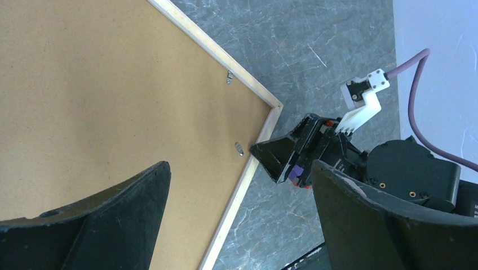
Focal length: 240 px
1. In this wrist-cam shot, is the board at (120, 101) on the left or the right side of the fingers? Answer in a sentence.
To grasp the board at (120, 101), the jaws have to slide left.
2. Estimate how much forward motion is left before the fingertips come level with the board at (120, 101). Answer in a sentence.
The approach depth from the fingertips to the board at (120, 101) is about 0.127 metres.
